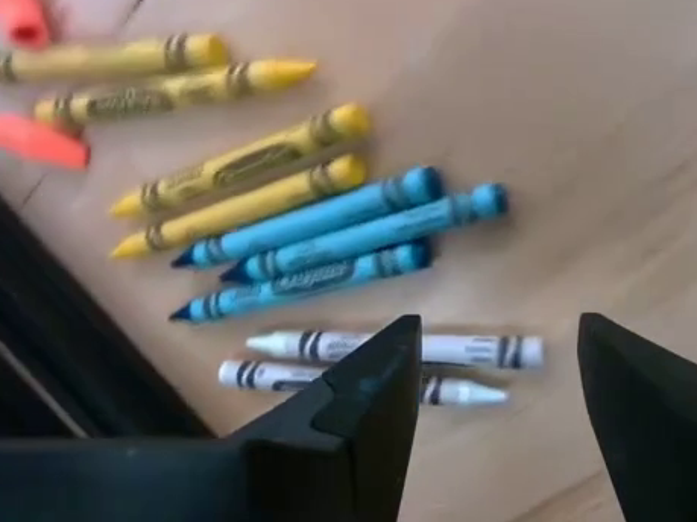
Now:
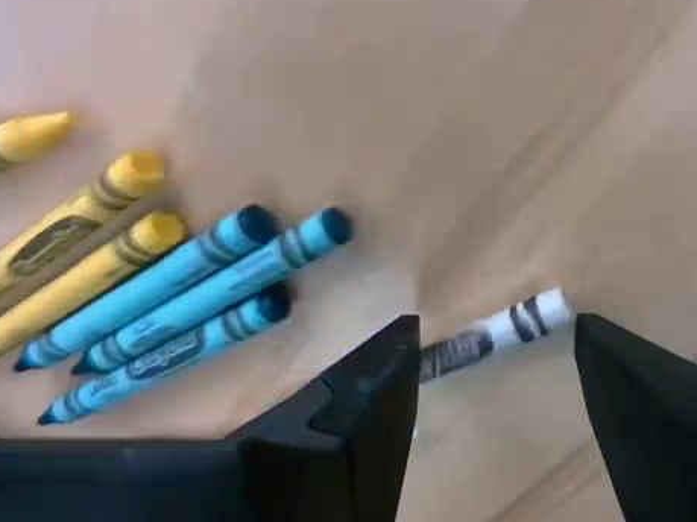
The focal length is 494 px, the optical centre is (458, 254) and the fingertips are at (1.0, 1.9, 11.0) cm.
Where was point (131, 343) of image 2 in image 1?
[287, 261]
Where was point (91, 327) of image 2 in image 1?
[258, 240]
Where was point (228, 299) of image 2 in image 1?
[389, 239]
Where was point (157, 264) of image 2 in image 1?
[336, 197]
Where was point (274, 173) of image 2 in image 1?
[459, 145]
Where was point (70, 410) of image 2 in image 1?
[206, 310]
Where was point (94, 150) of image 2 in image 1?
[321, 97]
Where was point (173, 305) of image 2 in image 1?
[340, 234]
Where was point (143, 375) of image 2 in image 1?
[284, 292]
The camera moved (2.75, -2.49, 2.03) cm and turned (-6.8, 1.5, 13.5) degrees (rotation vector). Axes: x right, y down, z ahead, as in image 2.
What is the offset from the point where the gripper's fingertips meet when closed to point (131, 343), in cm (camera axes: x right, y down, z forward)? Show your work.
Same point in image 1: (287, 261)
Lens distortion: small
Without the rotation = (287, 261) rotated by (6.8, -1.5, -13.5) degrees = (272, 244)
Parallax in x = 272 - 131 = 141 px
Pixels from centre = 272 - 458 = -186 px
Depth = (focal length * move right - pixels from centre * move ahead) / parallax = (494 * 2.75 - (-186) * 2.03) / 141 = (1358.5 - (-377.58)) / 141 = 1736.08 / 141 = 12.3 cm
Right of the camera ~ -8.3 cm
Down from the camera ~ 2.3 cm
Offset = (right, down, depth) - fingertips = (-8.3, 2.3, 12.3) - (1.0, 1.9, 11.0) = (-9.3, 0.4, 1.3) cm
Between the fingers? no
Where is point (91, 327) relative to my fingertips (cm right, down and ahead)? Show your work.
Same point in image 1: (258, 240)
Lens distortion: small
Without the rotation = (258, 240) rotated by (6.8, -1.5, -13.5) degrees = (237, 231)
Parallax in x = 237 - 91 = 146 px
Pixels from centre = 237 - 458 = -221 px
Depth = (focal length * move right - pixels from centre * move ahead) / parallax = (494 * 2.75 - (-221) * 2.03) / 146 = (1358.5 - (-448.63)) / 146 = 1807.13 / 146 = 12.4 cm
Right of the camera = (x - centre x) * depth / focal length = (91 - 458) * 12.4 / 494 = -9.2 cm
Down from the camera = (y - centre y) * depth / focal length = (327 - 254) * 12.4 / 494 = 1.8 cm
Offset = (right, down, depth) - fingertips = (-9.2, 1.8, 12.4) - (1.0, 1.9, 11.0) = (-10.2, -0.1, 1.4) cm
Between the fingers? no
